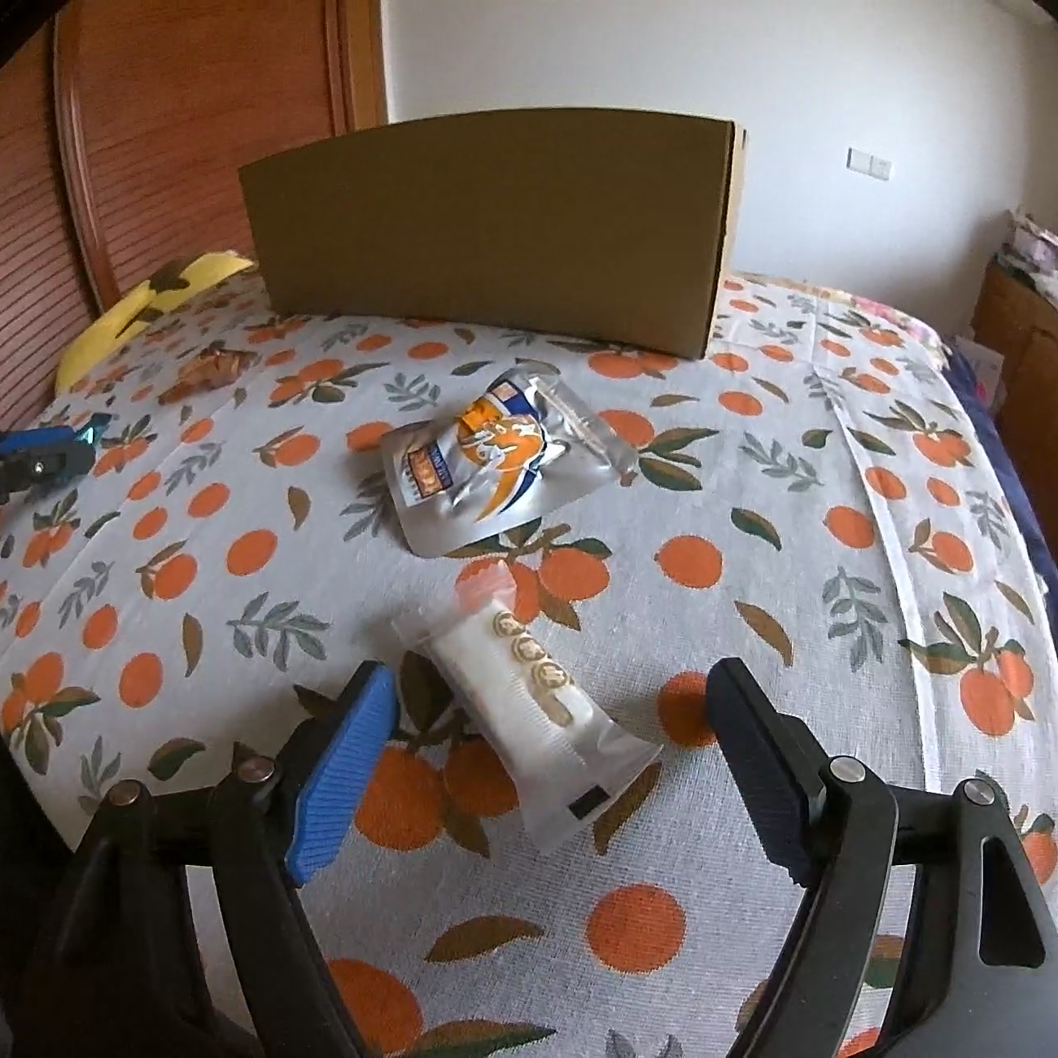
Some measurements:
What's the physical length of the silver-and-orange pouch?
~0.081 meters
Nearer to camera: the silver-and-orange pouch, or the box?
The silver-and-orange pouch
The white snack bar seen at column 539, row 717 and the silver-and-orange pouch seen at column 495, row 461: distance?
~0.090 meters
